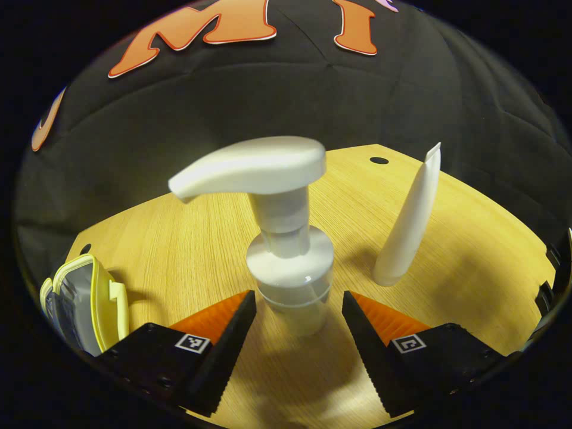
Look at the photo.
* **wooden table position in the image:** (186, 239)
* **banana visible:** no
